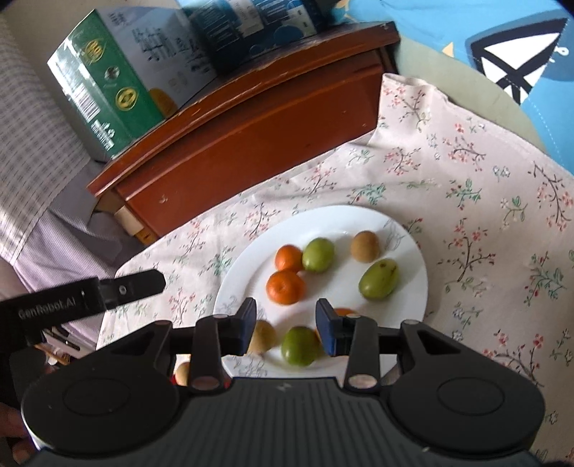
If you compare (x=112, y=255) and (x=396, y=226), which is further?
(x=112, y=255)

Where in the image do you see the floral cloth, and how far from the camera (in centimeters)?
(466, 172), 23.2 centimeters

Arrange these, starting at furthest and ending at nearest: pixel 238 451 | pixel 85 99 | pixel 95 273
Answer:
1. pixel 95 273
2. pixel 85 99
3. pixel 238 451

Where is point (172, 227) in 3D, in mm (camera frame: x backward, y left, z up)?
(-427, 187, 24)

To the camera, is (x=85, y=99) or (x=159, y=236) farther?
(x=159, y=236)

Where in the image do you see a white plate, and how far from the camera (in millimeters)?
[341,223], 278 millimeters

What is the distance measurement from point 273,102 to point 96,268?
0.534m

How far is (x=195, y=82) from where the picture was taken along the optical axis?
401 mm

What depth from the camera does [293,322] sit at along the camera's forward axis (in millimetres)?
233

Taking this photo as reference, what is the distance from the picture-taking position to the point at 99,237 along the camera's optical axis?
0.523 metres

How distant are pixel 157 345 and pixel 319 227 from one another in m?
0.238

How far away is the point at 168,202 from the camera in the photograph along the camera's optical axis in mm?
394

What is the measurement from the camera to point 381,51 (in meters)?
0.273

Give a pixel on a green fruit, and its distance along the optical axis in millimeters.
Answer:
(300, 346), 189 millimeters

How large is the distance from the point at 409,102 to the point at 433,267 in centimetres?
19.7

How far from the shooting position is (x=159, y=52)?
29.7 centimetres

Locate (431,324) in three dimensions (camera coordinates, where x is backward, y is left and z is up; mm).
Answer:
(-179, -116, -64)

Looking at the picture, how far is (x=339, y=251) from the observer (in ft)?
0.861

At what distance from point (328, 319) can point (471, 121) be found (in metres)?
0.221

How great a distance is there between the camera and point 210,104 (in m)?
0.287
